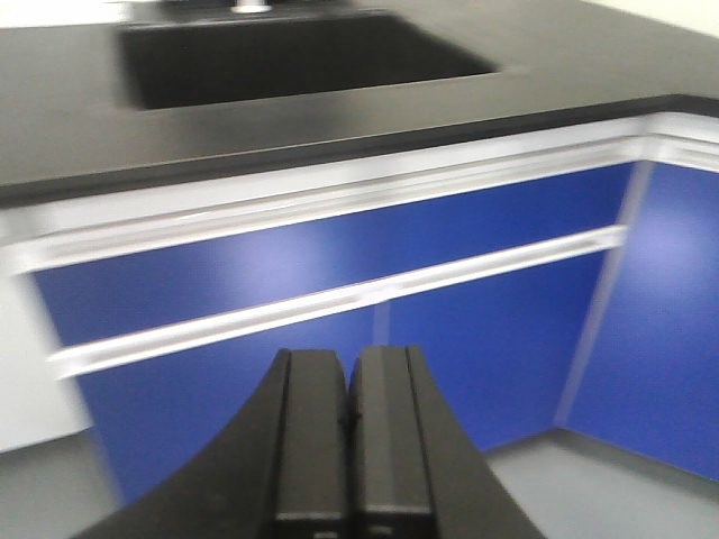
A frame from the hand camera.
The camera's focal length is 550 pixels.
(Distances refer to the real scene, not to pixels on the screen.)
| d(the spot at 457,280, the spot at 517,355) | 241 mm |
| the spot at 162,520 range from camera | 66 mm |
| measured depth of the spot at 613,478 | 1158 mm |
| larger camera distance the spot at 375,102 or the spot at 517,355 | the spot at 517,355 |
